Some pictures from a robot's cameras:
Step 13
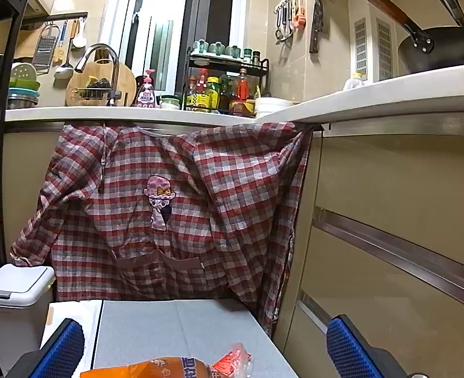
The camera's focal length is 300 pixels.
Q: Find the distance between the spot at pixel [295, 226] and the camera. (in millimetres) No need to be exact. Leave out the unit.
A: 646
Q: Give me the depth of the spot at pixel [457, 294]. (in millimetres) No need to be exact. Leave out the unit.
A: 243
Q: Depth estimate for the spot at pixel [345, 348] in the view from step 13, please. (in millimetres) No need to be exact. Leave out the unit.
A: 94
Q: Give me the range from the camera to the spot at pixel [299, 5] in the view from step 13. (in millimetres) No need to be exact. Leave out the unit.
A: 1080
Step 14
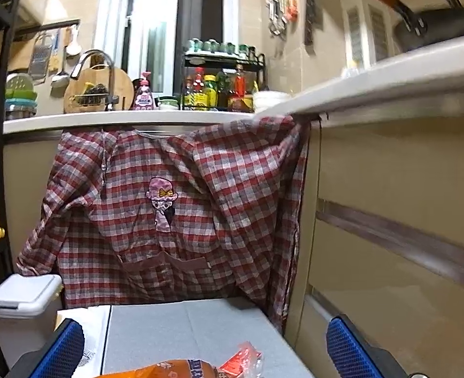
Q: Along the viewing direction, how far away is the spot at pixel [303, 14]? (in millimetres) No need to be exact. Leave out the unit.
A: 1028
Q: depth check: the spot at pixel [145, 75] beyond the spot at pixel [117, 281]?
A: yes
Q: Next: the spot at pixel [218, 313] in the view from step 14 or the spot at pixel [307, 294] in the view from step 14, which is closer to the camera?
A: spot at pixel [307, 294] in the view from step 14
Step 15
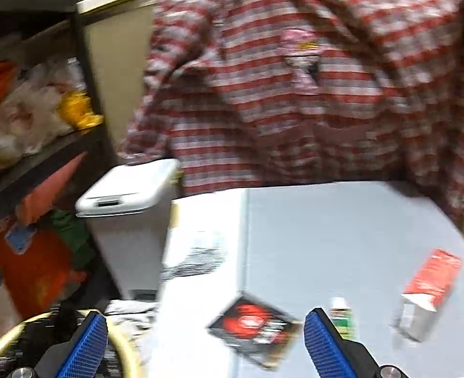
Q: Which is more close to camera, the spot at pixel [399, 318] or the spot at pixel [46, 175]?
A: spot at pixel [399, 318]
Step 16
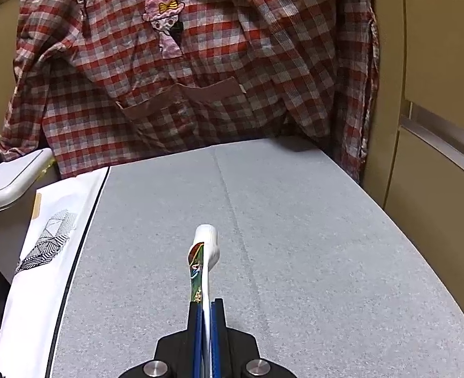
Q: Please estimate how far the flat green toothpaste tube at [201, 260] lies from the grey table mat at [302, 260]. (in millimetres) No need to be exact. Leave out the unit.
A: 177
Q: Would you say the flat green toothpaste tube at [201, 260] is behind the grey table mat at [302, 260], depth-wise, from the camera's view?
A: no
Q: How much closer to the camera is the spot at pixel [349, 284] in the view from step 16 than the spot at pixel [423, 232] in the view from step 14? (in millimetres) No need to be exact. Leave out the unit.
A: 46
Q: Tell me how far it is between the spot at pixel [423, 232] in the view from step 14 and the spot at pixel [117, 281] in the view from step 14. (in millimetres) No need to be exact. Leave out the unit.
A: 849
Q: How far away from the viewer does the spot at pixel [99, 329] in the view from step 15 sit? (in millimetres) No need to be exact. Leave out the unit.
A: 94
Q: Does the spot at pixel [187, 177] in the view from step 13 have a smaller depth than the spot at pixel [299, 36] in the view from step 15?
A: no
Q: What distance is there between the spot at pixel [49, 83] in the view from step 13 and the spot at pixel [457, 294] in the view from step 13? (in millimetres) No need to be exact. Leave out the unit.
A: 1650
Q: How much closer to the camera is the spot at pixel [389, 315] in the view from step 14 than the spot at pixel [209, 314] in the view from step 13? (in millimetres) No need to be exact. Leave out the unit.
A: 358
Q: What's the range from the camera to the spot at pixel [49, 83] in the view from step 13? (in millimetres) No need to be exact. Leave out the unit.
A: 1227
